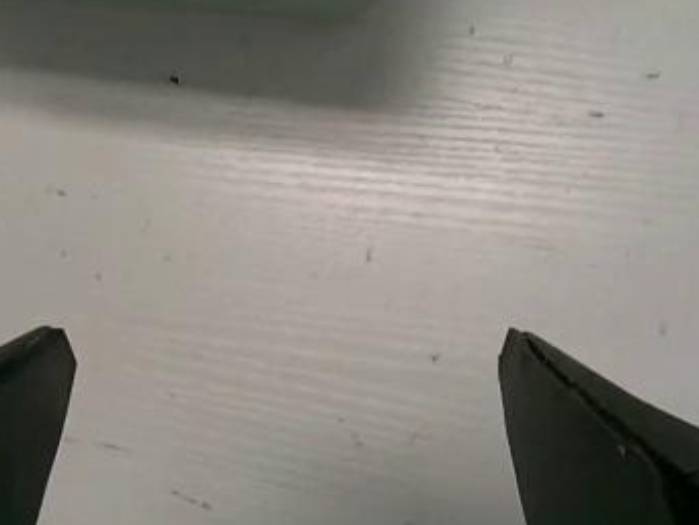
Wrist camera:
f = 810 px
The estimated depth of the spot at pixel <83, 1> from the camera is 30.4 cm.
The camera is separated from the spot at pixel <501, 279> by 27.5 cm.
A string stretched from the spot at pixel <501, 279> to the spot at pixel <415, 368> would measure 4.2 cm.
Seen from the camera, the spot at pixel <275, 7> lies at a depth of 28.6 cm.
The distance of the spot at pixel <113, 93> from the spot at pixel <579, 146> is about 17.1 cm.
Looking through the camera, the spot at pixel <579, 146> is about 27.3 cm away.
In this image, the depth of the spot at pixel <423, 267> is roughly 28.0 cm.
